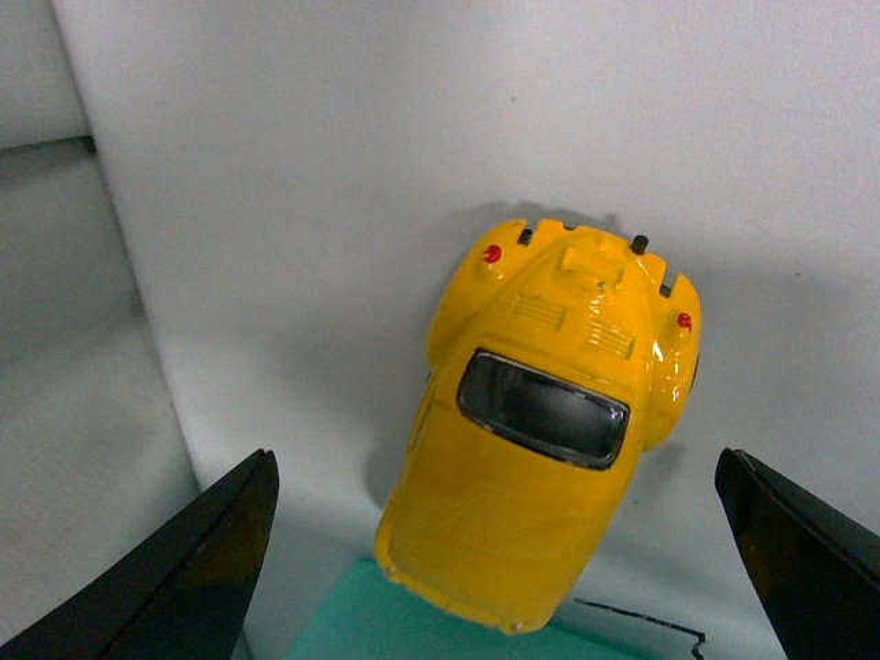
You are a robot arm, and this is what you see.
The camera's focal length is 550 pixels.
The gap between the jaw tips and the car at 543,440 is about 2.0 cm.
